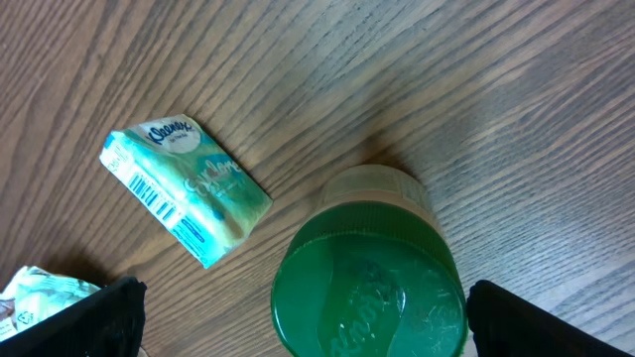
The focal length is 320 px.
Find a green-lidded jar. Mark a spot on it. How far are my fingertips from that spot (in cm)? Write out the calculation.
Where the fingertips would meet: pixel (313, 294), depth ≈ 9.5 cm
Green-lidded jar: pixel (369, 298), depth ≈ 10.1 cm
Forward = object depth - fingertip depth = 10.1 - 9.5 = 0.6 cm
Right of the fingertips ≈ 1.7 cm
Down from the fingertips ≈ 0.4 cm
Straight-line distance = sqrt(forward^2 + right^2 + down^2) = sqrt(0.6^2 + 1.7^2 + 0.4^2) = 1.8 cm
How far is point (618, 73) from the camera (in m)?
0.14
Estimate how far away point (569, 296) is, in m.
0.17
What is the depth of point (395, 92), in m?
0.16
